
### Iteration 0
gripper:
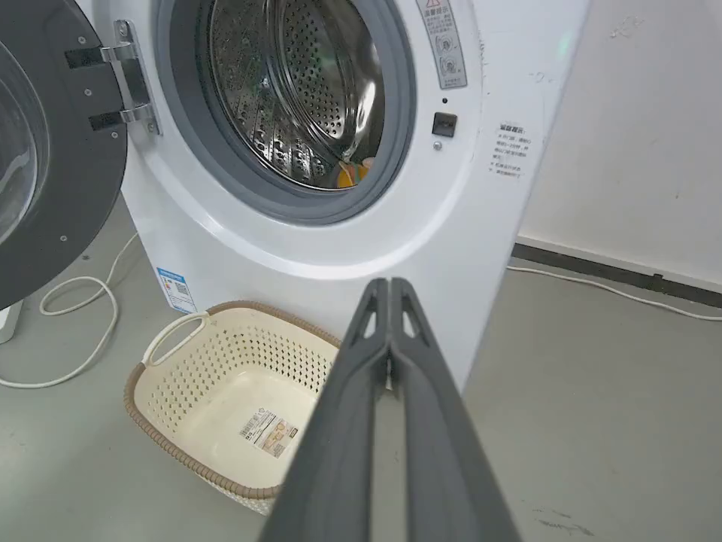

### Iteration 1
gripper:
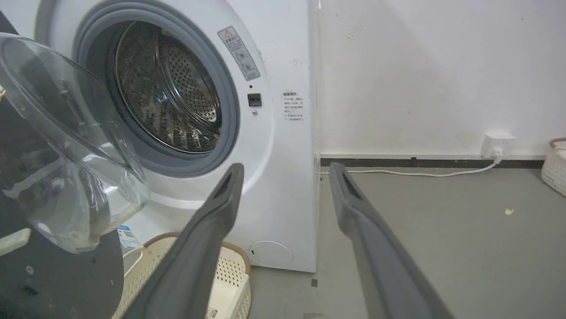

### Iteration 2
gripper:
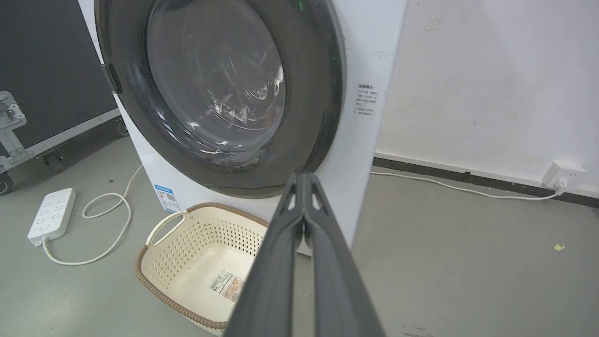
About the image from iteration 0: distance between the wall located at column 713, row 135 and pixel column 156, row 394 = 109 cm
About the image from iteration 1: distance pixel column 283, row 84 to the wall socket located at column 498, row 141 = 95 cm
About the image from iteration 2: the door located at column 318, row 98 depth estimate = 33 cm
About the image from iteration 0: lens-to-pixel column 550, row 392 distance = 67 cm
